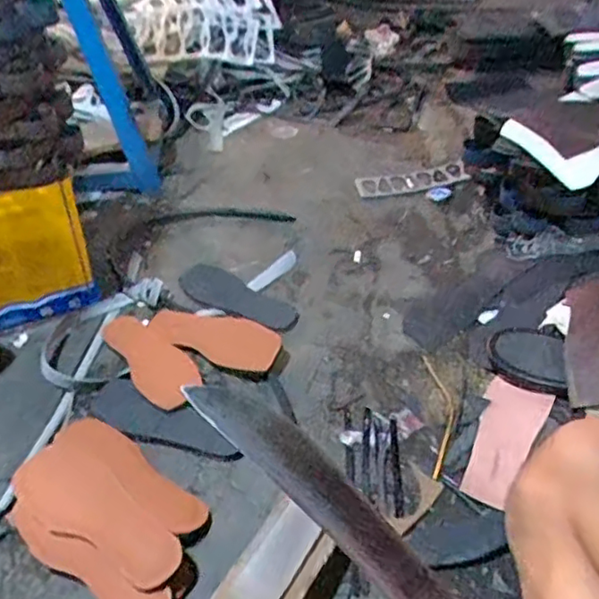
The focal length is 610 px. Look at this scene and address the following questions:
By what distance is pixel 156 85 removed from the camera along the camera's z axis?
68.46 inches

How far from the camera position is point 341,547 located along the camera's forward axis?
70.2 centimetres

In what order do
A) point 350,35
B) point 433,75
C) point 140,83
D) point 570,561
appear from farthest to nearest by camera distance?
point 350,35, point 433,75, point 140,83, point 570,561

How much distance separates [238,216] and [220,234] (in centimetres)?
6.7

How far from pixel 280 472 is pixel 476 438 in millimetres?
267

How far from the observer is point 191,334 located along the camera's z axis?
990 mm

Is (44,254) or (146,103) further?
(146,103)

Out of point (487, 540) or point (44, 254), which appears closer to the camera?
point (487, 540)

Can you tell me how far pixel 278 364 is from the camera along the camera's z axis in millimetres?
936

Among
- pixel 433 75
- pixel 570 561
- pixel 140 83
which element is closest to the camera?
pixel 570 561

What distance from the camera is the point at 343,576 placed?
2.252 feet

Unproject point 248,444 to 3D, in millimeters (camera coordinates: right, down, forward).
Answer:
(-68, 196, 825)

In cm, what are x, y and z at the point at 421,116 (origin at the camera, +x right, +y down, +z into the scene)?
(34.9, -52.3, 174.6)

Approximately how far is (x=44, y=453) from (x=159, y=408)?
0.17 m

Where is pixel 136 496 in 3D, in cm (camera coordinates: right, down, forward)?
(-19.5, 23.6, 73.0)

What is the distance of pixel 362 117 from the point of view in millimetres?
1780

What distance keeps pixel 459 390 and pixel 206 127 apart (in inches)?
46.24

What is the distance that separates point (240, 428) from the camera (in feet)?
2.76

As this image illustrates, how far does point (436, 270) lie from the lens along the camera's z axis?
1.21 meters

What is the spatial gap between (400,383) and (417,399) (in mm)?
37

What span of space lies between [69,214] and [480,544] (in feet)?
2.60

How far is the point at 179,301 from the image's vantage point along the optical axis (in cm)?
112.0

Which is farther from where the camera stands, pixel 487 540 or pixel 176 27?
pixel 176 27
